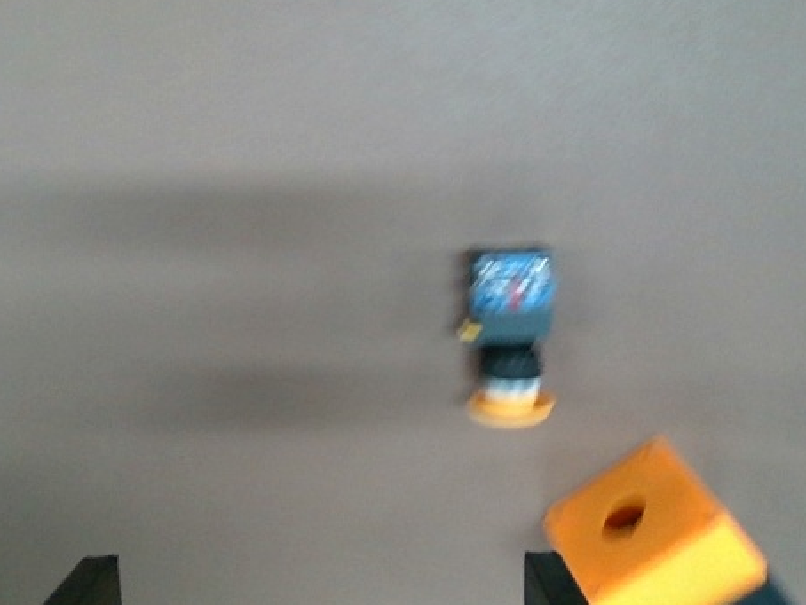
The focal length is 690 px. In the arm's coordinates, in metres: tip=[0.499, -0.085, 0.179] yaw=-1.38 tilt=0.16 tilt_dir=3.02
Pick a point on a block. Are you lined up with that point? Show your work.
Block: at (650, 556)
Spot straight below the gripper: (359, 344)
Offset right in the image ~ 0.123 m
Offset up in the image ~ -0.071 m
Image right, in the arm's axes = (cos(yaw), sin(yaw)) = (cos(-1.38), sin(-1.38)) = (0.190, -0.982)
Image up, in the arm's axes = (-sin(yaw), cos(yaw)) = (0.982, 0.190)
Move = offset right * image right + offset up * image up = 0.123 * (0.190, -0.982) + (-0.071) * (0.982, 0.190) = (-0.046, -0.134) m
New position = tip + move = (0.499, -0.085) + (-0.046, -0.134) = (0.453, -0.219) m
Length of the move = sqrt((-0.046)**2 + (-0.134)**2) = 0.142 m
Lined up (within 0.02 m)? 0.142 >= 0.02, so no
